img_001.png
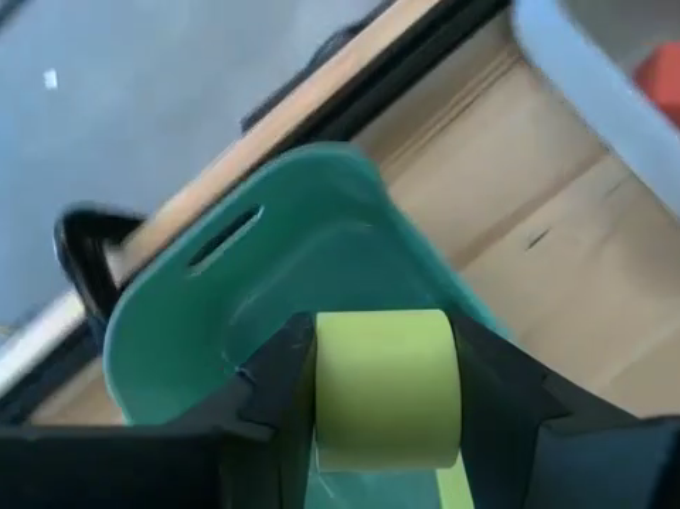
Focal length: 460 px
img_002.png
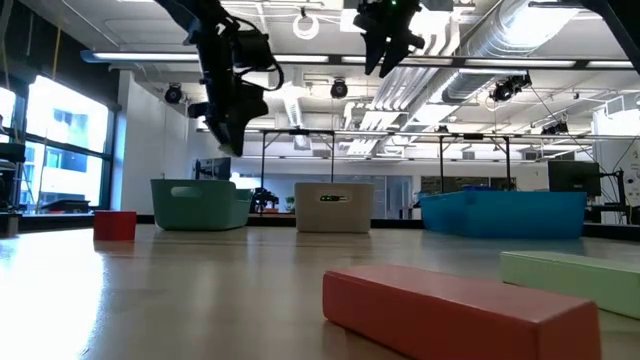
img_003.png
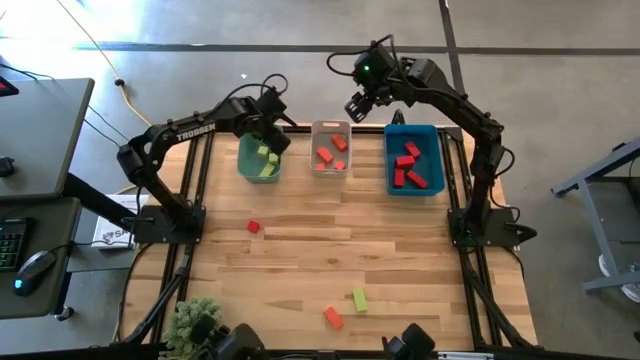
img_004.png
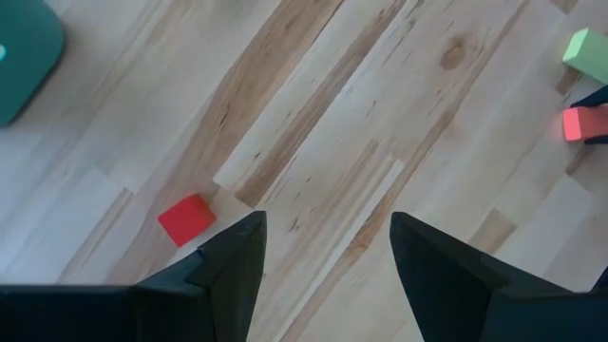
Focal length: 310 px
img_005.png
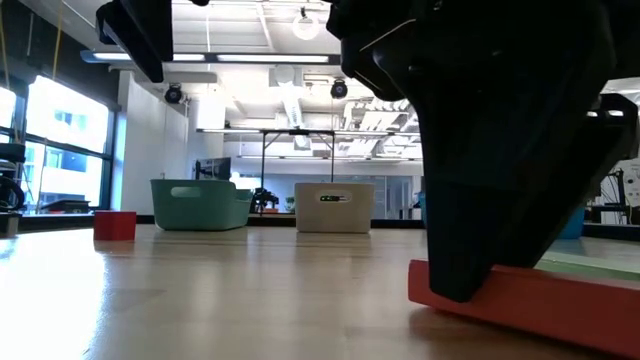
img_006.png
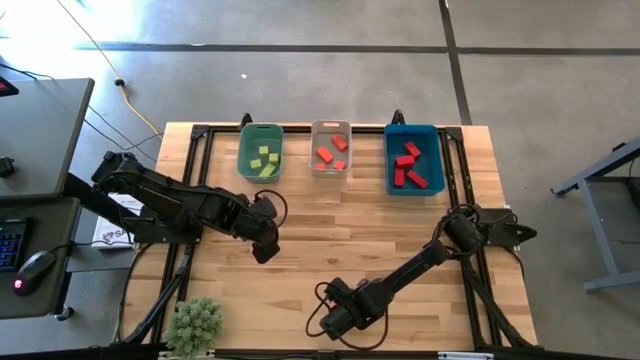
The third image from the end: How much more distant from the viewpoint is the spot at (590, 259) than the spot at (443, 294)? ~22.4 centimetres
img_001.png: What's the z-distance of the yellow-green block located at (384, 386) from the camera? ~8.1 centimetres
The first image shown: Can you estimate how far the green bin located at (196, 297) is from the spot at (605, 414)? ~19.8 centimetres
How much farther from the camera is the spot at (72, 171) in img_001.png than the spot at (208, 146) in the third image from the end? 101.7 centimetres
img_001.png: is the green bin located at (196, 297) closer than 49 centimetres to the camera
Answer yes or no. yes
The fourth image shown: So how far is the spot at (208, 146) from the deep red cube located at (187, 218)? ~6.3 centimetres
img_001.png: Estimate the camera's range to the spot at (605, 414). ~6.2 centimetres
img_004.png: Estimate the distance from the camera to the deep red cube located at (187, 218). ~23.2 centimetres
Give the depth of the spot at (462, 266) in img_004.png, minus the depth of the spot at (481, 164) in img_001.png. -17.7 centimetres
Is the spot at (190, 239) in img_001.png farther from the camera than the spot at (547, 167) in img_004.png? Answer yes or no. no
